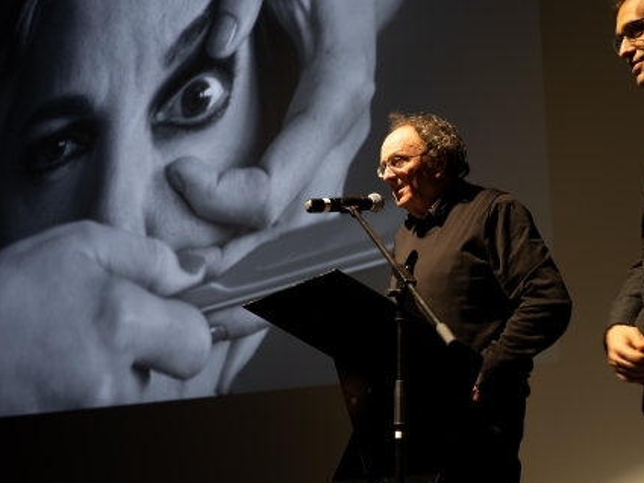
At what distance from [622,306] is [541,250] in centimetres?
37

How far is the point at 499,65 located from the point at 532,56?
12cm

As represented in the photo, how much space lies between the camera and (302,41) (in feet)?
12.5

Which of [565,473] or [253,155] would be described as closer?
[565,473]

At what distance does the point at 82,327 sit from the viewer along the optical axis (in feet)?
13.8

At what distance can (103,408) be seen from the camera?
164 inches

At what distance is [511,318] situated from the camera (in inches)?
82.8

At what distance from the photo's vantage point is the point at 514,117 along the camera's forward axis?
3.30 meters

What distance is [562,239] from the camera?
320 centimetres

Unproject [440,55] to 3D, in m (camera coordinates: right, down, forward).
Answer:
(0.44, -0.70, 3.51)

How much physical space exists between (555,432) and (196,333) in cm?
153

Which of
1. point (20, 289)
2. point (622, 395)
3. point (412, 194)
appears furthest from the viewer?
point (20, 289)

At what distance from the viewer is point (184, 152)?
4036 mm

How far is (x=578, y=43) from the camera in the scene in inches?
131

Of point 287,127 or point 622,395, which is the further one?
point 287,127

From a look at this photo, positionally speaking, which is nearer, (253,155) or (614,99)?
(614,99)

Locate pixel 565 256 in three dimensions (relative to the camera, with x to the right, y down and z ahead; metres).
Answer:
(0.83, 0.05, 3.19)

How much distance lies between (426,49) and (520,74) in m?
0.41

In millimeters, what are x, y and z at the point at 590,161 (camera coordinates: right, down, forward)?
(921, -276, 3212)

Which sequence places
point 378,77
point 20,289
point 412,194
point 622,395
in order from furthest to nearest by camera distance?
point 20,289 > point 378,77 > point 622,395 > point 412,194

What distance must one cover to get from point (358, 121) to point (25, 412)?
2.12 metres

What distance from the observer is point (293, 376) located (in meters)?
3.63

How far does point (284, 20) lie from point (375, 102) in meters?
0.60
